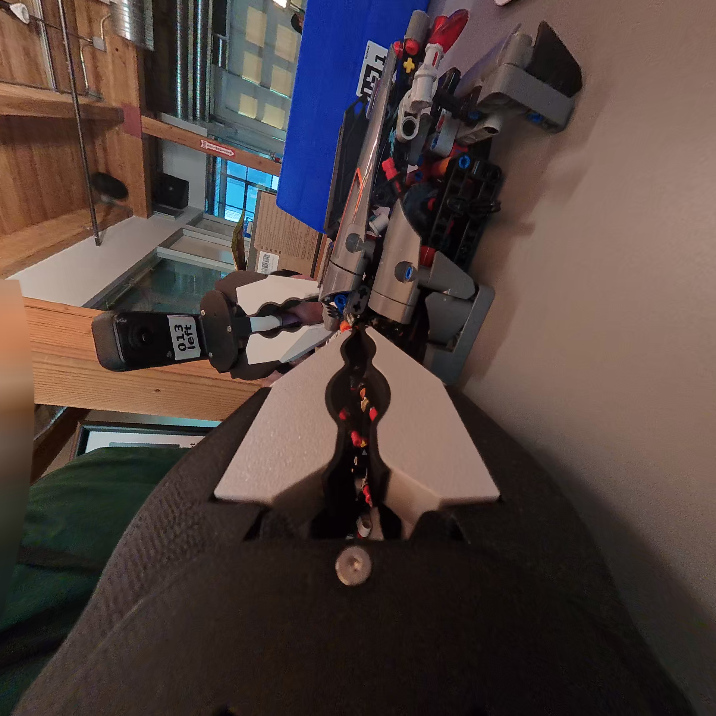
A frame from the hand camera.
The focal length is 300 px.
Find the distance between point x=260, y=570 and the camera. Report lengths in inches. Maybe 2 in.
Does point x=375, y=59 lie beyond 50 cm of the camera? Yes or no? no
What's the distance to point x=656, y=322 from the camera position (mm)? It's about 74 mm away.
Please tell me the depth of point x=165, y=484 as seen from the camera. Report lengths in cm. I'd say 7 cm.
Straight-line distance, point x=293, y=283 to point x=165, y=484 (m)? Around 0.18 m.
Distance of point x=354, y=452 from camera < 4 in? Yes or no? no
